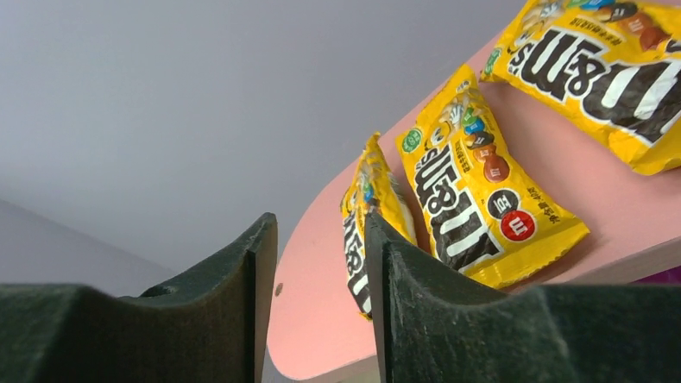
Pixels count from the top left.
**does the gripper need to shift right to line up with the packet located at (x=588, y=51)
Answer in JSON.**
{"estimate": true}

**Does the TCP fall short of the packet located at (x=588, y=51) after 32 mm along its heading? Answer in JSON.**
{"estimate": true}

